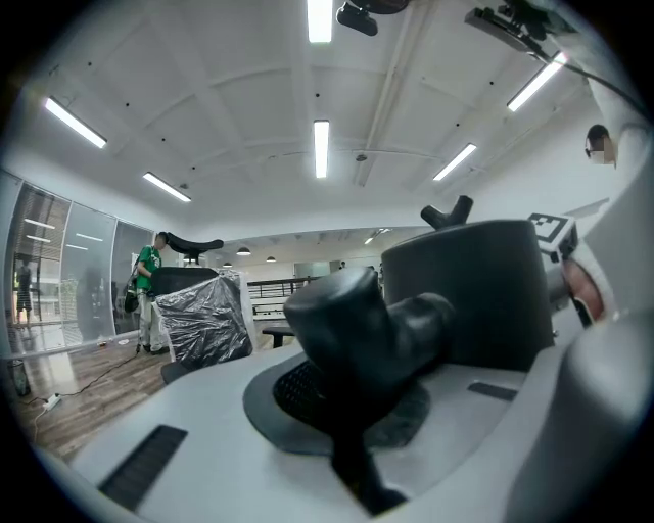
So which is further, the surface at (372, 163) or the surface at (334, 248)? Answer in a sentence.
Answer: Comparing the surface at (334, 248) and the surface at (372, 163), the more distant object is the surface at (334, 248).
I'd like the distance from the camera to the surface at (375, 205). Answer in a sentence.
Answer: The range from the camera to the surface at (375, 205) is 12.7 feet.
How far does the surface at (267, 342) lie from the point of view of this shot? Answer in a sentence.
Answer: The distance from the camera to the surface at (267, 342) is 6.8 feet.
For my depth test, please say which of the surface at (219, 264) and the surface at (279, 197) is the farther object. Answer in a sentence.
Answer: Measured from the camera, the farther of the surface at (219, 264) and the surface at (279, 197) is the surface at (219, 264).
